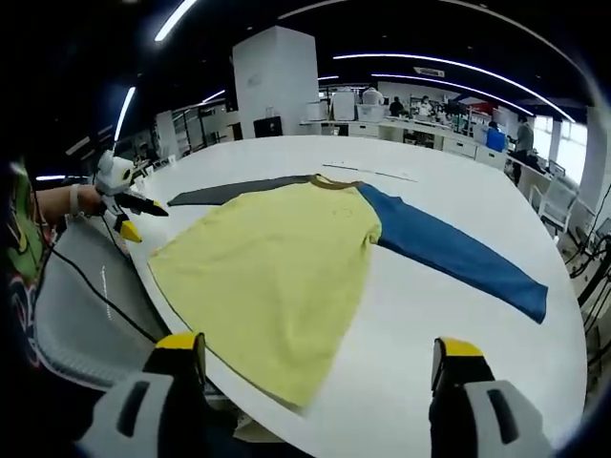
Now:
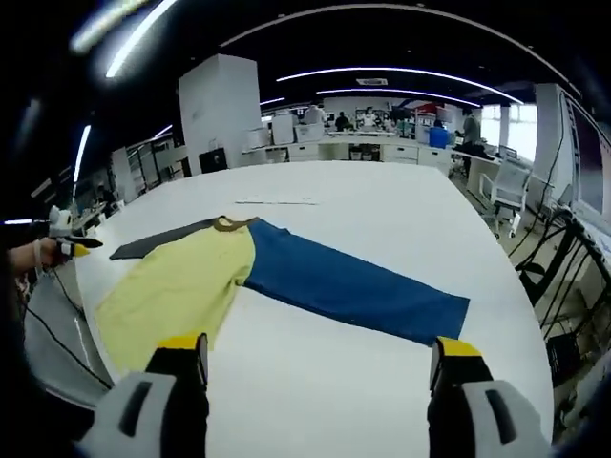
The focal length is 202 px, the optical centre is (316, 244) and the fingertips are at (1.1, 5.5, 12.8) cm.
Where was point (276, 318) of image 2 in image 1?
[418, 278]
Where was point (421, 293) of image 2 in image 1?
[517, 275]
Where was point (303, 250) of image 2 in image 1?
[422, 219]
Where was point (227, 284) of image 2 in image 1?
[363, 240]
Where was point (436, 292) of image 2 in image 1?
[526, 277]
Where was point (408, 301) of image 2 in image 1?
[511, 279]
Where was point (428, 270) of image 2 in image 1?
[515, 257]
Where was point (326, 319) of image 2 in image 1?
[462, 283]
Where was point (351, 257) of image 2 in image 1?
[462, 233]
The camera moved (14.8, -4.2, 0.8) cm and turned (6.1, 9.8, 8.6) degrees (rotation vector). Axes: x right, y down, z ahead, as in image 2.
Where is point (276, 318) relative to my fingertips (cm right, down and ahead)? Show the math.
In image 1: (418, 278)
Lens distortion: too large to triangulate
Depth by eye ≈ 23.1 cm
Right of the camera ≈ -4.9 cm
Down from the camera ≈ 9.0 cm
Offset = (right, down, depth) − fingertips = (-4.9, 9.0, 23.1) − (1.1, 5.5, 12.8) = (-6.0, 3.5, 10.3) cm
Is that point where the fingertips would close? no
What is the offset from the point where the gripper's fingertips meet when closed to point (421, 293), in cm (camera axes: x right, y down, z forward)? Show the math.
In image 1: (517, 275)
Lens distortion: too large to triangulate
Depth by eye ≈ 23.5 cm
Right of the camera ≈ 13.8 cm
Down from the camera ≈ 6.5 cm
Offset = (right, down, depth) − fingertips = (13.8, 6.5, 23.5) − (1.1, 5.5, 12.8) = (12.7, 1.0, 10.7) cm
Is that point where the fingertips would close? no
